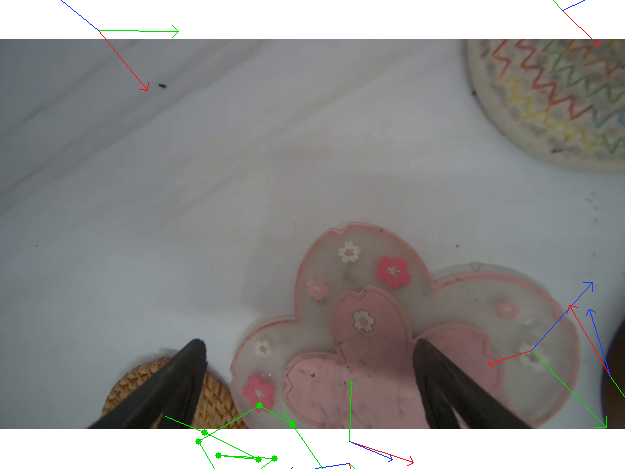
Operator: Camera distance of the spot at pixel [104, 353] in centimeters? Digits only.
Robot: 14
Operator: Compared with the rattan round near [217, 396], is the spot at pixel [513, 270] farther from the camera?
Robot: no
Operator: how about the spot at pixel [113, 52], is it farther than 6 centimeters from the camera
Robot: yes
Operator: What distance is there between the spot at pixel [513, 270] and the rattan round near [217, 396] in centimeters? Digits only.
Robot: 16
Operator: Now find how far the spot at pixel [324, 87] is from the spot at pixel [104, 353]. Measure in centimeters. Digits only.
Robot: 20
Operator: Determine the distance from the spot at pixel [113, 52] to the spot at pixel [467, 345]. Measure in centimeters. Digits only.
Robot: 25
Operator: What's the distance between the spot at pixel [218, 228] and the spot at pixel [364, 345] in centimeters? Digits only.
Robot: 10
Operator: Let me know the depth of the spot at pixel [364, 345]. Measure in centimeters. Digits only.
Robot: 11
